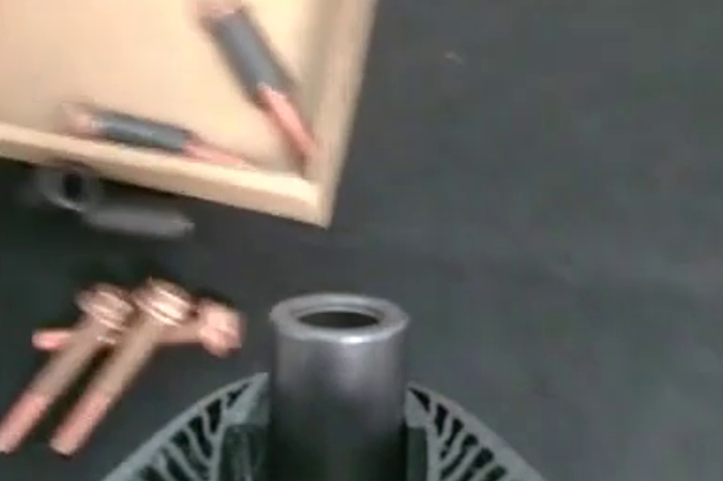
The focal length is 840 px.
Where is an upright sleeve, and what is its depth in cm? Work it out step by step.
Location: (338, 349)
Opposite edges: (270, 437), (405, 439)
Size in the image = sqrt((405 - 270)**2 + (439 - 437)**2) = 135 px
Real size ~ 2.0 cm
Depth = focal length * real size / size in the image = 840 * 2.0 / 135 = 12.4 cm
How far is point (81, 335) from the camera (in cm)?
31.5
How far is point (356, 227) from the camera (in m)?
0.33
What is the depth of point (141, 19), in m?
0.35
